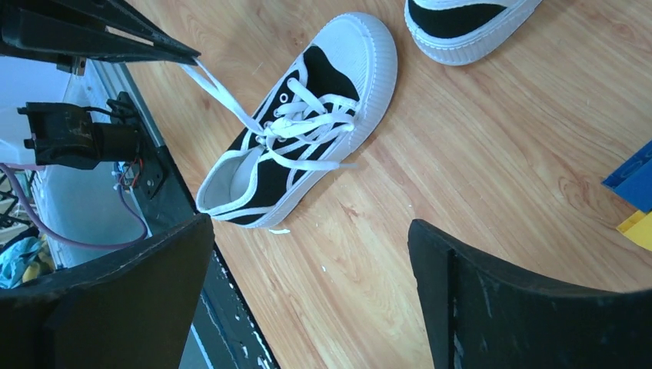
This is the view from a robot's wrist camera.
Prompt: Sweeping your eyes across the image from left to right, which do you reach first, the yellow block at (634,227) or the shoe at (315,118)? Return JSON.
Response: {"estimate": "the shoe"}

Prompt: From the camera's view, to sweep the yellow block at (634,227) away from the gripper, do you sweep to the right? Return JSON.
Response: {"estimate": "yes"}

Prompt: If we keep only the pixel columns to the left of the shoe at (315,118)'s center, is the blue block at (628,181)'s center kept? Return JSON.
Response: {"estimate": "no"}

